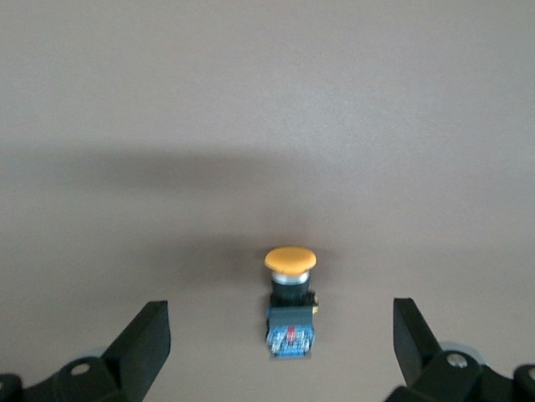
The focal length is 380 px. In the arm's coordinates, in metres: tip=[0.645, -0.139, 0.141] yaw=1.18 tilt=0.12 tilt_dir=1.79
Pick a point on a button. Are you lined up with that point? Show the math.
Button: pixel (290, 308)
Where the gripper would land: (273, 235)
Gap right in the image ~ 0.012 m
Gap up in the image ~ -0.056 m
Image right, in the arm's axes = (cos(yaw), sin(yaw)) = (cos(1.18), sin(1.18)) = (0.381, 0.925)
Image up, in the arm's axes = (-sin(yaw), cos(yaw)) = (-0.925, 0.381)
Move = gap right * image right + gap up * image up = 0.012 * (0.381, 0.925) + (-0.056) * (-0.925, 0.381) = (0.056, -0.010) m
New position = tip + move = (0.645, -0.139) + (0.056, -0.010) = (0.701, -0.149) m
Length of the move = sqrt(0.056**2 + (-0.010)**2) = 0.057 m
Lined up (within 0.02 m)? 0.057 >= 0.02, so no
